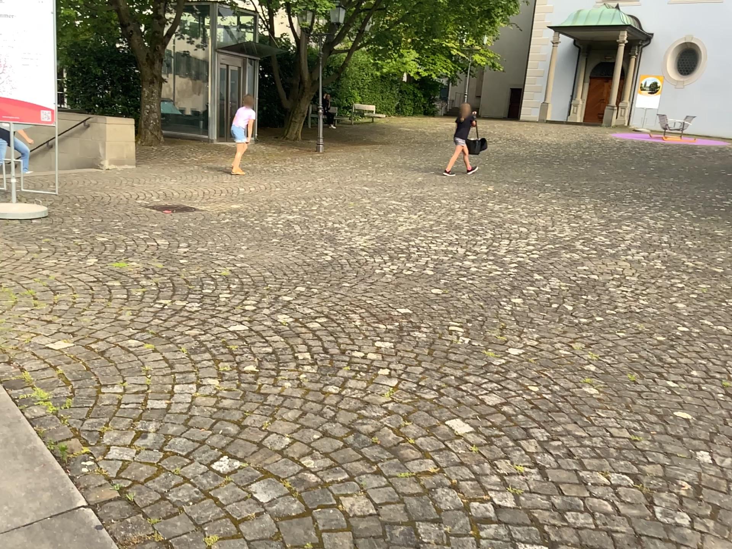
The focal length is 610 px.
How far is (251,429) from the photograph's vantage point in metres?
2.35

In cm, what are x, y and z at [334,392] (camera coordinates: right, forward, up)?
(-12, 275, -53)

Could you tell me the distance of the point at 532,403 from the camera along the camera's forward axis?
2803 mm

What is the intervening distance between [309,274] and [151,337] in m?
1.77

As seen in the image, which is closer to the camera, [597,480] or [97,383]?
[597,480]

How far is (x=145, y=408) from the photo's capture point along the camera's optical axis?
2.43 meters

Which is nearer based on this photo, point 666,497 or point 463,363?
point 666,497

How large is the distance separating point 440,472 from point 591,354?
5.68 feet

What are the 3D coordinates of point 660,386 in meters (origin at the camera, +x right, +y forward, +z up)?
(1.55, 3.13, -0.57)

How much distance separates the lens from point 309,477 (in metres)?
2.05

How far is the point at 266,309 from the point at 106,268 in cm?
152

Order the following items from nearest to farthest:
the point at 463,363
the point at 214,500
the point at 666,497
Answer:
the point at 214,500 → the point at 666,497 → the point at 463,363

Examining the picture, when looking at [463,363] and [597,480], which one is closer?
[597,480]

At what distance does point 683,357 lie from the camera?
357 centimetres

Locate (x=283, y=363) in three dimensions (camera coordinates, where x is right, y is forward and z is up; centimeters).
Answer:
(-38, 304, -44)

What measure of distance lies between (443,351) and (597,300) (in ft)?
5.92

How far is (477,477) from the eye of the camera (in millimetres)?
2146

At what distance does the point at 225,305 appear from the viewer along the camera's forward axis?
3916 millimetres

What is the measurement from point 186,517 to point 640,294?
4080 millimetres

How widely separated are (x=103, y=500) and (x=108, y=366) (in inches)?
43.5

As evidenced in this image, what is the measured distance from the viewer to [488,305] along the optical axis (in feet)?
14.2

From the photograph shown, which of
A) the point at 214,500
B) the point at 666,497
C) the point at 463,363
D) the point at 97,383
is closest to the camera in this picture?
the point at 214,500

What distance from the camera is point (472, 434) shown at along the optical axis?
2.45m
